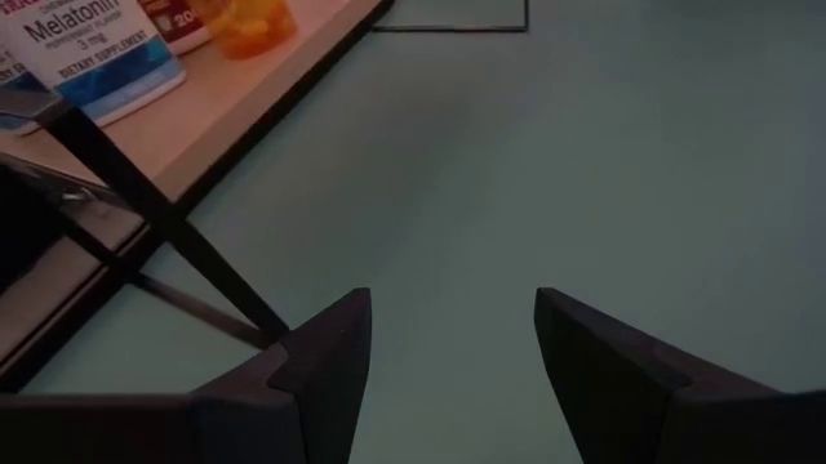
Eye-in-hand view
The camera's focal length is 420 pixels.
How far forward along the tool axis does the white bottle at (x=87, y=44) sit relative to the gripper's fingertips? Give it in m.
0.080
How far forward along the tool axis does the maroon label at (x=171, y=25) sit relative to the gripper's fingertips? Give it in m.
0.129
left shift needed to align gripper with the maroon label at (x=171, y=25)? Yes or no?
Yes
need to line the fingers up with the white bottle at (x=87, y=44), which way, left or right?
left
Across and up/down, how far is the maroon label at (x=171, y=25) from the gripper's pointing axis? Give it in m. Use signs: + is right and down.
(-0.131, -0.083)
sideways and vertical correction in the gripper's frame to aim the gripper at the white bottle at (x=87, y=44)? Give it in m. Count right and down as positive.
(-0.139, -0.071)
